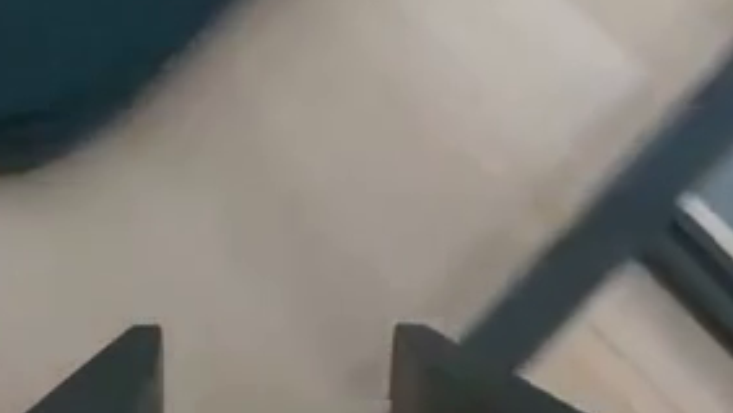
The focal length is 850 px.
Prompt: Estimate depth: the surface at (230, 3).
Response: The distance from the camera to the surface at (230, 3) comes out to 6.5 in.

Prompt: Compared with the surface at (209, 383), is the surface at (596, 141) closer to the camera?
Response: No

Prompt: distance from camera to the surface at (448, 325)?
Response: The estimated depth of the surface at (448, 325) from the camera is 7.3 in.

